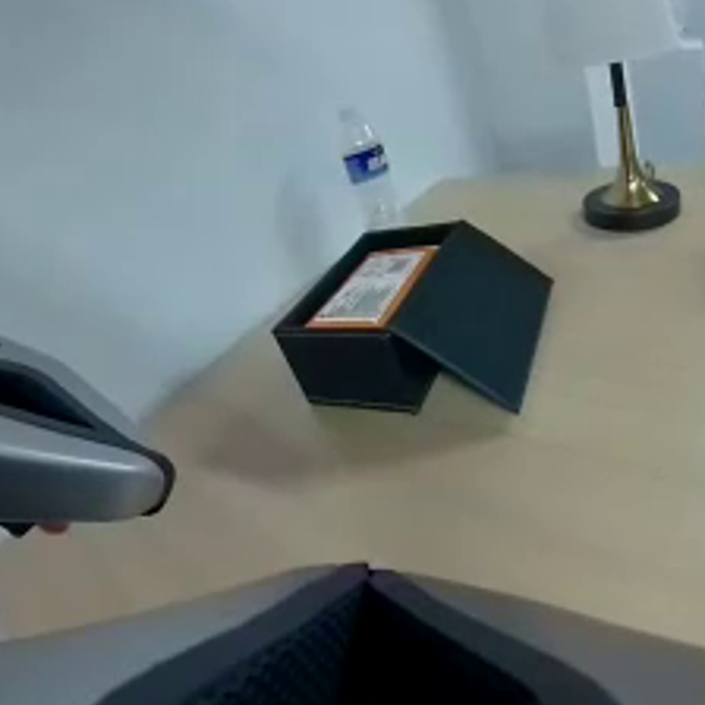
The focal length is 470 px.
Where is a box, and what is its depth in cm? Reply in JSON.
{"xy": [435, 335], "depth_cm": 37.5}
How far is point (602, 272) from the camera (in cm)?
50.3
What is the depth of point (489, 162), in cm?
112.2
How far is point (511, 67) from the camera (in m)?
1.016
